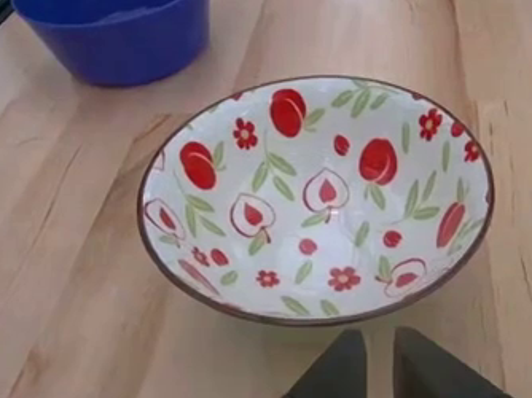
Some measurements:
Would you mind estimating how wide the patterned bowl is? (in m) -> 0.118 m.
